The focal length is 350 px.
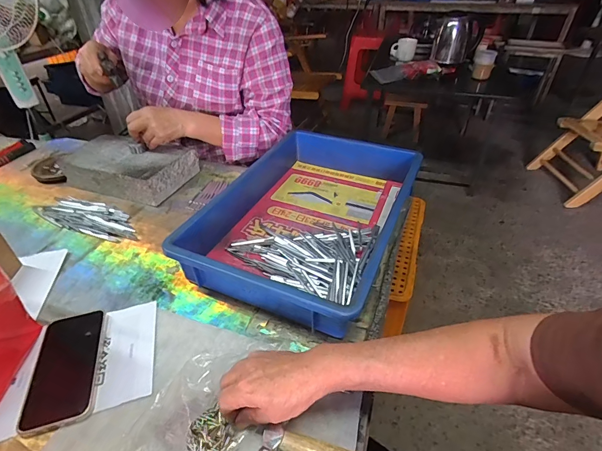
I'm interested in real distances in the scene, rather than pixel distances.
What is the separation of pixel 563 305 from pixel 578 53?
63.67 inches

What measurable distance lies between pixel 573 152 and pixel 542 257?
575 mm

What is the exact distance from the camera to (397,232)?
2.022 ft

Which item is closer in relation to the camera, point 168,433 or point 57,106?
point 168,433

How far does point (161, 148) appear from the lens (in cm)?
74.3

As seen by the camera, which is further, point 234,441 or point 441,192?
point 441,192

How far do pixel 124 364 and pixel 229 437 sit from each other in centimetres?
16.1

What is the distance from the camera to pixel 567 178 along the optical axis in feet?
5.029

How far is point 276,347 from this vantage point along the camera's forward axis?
433 millimetres

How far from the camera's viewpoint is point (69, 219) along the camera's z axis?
634 millimetres

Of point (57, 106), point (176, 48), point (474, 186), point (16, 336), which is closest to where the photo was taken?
point (16, 336)

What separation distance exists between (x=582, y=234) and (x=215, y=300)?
4.538 ft

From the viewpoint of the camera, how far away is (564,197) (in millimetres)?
1437

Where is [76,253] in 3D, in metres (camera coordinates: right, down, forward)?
(-0.368, 0.045, 0.576)

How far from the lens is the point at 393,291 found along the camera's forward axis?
86.4 centimetres

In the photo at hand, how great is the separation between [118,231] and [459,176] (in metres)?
1.409

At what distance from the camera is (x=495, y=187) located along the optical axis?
1.536m

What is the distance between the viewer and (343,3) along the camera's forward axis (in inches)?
85.67

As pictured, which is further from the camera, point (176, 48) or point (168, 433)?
point (176, 48)

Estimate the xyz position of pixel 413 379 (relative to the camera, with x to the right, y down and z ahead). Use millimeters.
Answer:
(106, 145, 330)

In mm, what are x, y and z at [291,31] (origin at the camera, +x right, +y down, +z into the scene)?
(-61, -1240, 2246)

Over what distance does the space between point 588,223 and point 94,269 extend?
1588 millimetres

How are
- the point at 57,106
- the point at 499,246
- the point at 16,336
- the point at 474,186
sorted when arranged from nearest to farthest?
1. the point at 16,336
2. the point at 499,246
3. the point at 474,186
4. the point at 57,106
